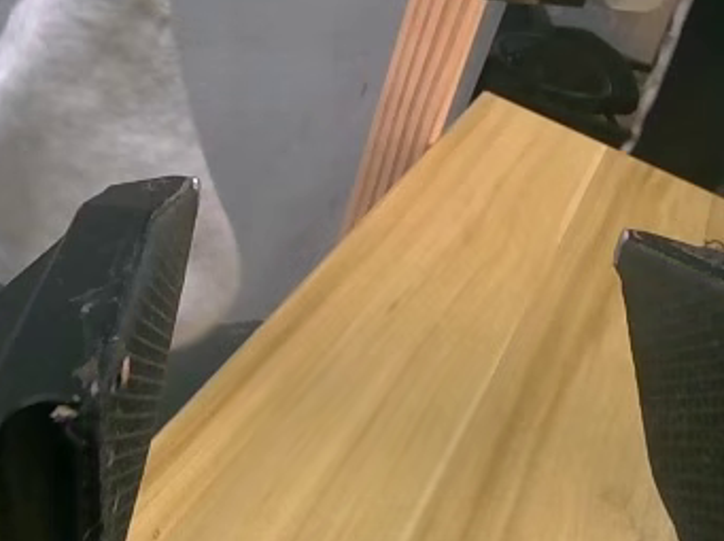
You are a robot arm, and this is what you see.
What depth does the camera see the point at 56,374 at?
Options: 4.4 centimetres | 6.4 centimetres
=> 6.4 centimetres
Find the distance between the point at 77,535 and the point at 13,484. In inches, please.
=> 0.3 inches
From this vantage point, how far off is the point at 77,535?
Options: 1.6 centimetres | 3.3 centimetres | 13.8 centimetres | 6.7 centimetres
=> 6.7 centimetres
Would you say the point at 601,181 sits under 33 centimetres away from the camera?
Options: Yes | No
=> No
